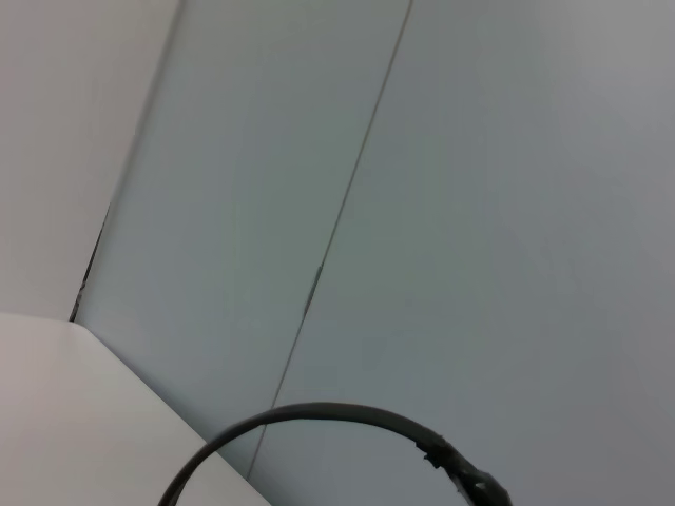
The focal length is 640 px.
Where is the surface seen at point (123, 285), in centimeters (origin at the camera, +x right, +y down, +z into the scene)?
(-27.2, 3.8, 79.1)

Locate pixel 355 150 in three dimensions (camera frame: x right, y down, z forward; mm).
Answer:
(10, -93, 569)

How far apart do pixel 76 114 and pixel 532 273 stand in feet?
1.920

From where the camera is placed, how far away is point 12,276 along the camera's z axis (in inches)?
30.50

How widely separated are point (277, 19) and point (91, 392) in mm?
428

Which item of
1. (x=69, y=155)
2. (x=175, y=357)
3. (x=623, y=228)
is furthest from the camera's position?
(x=69, y=155)

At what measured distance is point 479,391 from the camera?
1.431 feet

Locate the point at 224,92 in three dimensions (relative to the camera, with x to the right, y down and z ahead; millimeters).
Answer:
(-135, -182, 719)

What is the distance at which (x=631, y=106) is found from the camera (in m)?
0.402

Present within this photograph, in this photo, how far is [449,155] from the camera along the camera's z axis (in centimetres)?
49.6

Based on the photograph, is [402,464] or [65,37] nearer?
[402,464]

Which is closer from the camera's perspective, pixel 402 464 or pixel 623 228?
pixel 623 228

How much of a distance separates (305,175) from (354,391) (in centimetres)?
21.2

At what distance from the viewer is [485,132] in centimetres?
47.6

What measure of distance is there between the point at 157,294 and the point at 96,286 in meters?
0.144

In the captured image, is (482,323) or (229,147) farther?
(229,147)

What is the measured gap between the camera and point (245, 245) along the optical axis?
0.649m

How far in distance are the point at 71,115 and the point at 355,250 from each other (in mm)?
427

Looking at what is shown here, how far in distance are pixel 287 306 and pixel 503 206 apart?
0.232m

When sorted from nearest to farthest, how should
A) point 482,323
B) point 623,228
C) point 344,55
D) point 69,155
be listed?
point 623,228
point 482,323
point 344,55
point 69,155

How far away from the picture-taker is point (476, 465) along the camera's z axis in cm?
42.6

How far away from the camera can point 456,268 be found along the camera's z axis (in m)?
0.472

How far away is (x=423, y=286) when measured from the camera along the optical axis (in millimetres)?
490
